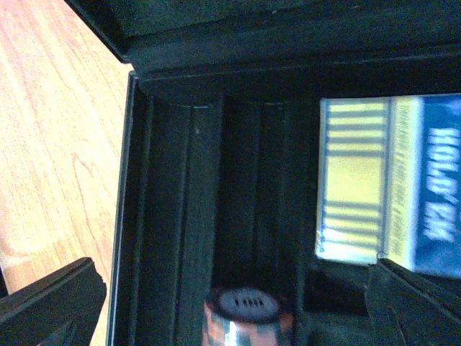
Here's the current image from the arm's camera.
Operator: Am I, at my fingertips, closer than 5 centimetres to the case seen at (x=229, y=81)? True or false?
Robot: false
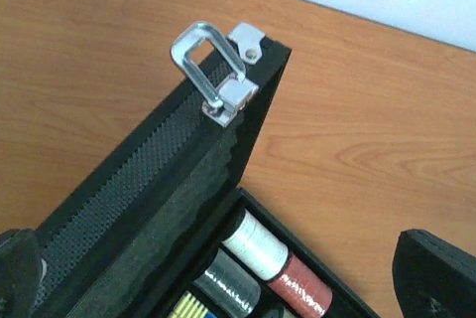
Operator: Am I, at my fingertips, closer than 20 centimetres to the silver hinge seen at (x=224, y=100)? True or false?
Robot: true
